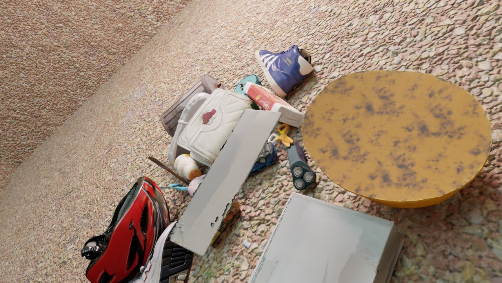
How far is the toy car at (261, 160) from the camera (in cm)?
82.9
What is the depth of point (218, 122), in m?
0.896
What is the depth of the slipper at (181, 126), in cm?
103.7
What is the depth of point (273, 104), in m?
0.885
